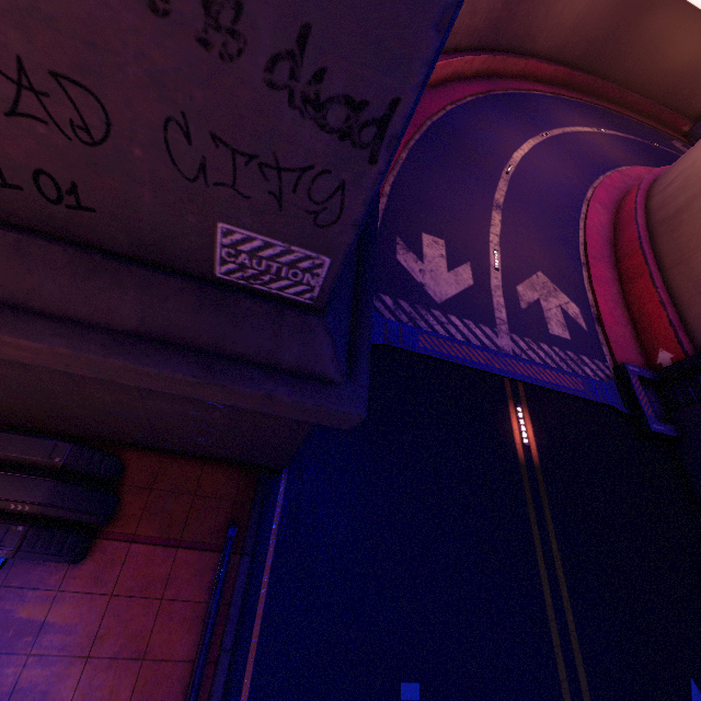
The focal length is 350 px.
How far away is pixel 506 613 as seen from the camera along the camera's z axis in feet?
23.2

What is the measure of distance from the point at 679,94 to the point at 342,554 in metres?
54.6

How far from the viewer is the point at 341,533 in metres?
6.83

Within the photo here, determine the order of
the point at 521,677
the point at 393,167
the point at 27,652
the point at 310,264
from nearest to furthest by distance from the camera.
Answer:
the point at 310,264 → the point at 27,652 → the point at 521,677 → the point at 393,167

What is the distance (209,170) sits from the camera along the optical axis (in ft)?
7.54

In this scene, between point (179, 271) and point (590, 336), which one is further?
point (590, 336)

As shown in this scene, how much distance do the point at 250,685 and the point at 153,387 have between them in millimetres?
5108

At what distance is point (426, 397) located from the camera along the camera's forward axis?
920 cm

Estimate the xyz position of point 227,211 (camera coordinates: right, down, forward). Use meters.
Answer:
(-0.90, -1.01, 2.55)

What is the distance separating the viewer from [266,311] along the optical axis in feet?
10.9

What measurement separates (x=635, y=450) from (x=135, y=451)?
13.5m

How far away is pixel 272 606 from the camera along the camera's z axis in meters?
5.91

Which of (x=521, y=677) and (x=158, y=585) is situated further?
(x=521, y=677)

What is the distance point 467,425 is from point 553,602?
13.3ft

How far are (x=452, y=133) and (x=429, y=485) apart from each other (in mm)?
18570

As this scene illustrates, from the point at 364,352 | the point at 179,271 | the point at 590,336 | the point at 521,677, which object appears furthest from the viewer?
the point at 590,336

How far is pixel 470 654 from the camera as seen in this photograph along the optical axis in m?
6.50

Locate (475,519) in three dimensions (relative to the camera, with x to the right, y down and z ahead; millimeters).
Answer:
(2828, 3815, 7902)

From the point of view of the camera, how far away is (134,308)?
3143 mm

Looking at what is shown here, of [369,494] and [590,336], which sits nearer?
[369,494]

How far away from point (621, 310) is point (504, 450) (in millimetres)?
10110

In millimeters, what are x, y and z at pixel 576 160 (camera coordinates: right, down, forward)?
(14943, -12555, 23156)

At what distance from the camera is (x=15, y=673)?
453 centimetres
